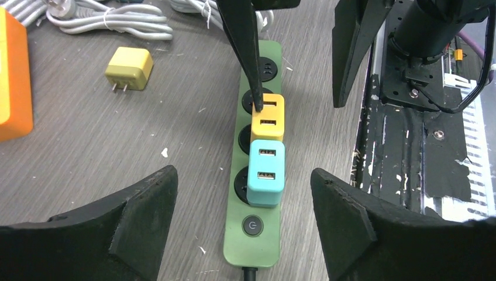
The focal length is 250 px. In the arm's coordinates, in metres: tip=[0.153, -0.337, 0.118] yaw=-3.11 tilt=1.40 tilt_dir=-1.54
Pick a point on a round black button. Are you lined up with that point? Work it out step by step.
Round black button: at (252, 222)
Going straight down, the gripper lands at: (244, 196)
Error right in the image: about 0.006 m
Error up in the image: about -0.012 m
Image right, in the arm's axes = (cos(yaw), sin(yaw)) = (cos(-3.11), sin(-3.11)) = (-1.000, -0.032)
Image up, in the arm's axes = (-sin(yaw), cos(yaw)) = (0.032, -1.000)
Move = error right * image right + error up * image up = 0.006 * (-1.000, -0.032) + (-0.012) * (0.032, -1.000) = (-0.006, 0.012) m
Goal = tip + move = (0.153, -0.337) + (-0.006, 0.012) = (0.147, -0.325) m
Distance to move = sqrt((-0.006)^2 + 0.012^2) = 0.013 m
Lined up (within 0.02 m)? 0.013 < 0.02, so yes
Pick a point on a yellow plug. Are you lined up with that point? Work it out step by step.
Yellow plug: at (130, 67)
Going straight down, the gripper lands at: (244, 196)
Error right in the image: about -0.131 m
Error up in the image: about 0.159 m
Image right, in the arm's axes = (cos(yaw), sin(yaw)) = (cos(-3.11), sin(-3.11)) = (-1.000, -0.032)
Image up, in the arm's axes = (-sin(yaw), cos(yaw)) = (0.032, -1.000)
Move = error right * image right + error up * image up = -0.131 * (-1.000, -0.032) + 0.159 * (0.032, -1.000) = (0.136, -0.155) m
Goal = tip + move = (0.153, -0.337) + (0.136, -0.155) = (0.289, -0.492) m
Distance to move = sqrt(0.136^2 + (-0.155)^2) = 0.206 m
Lined up (within 0.02 m)? 0.206 >= 0.02, so no
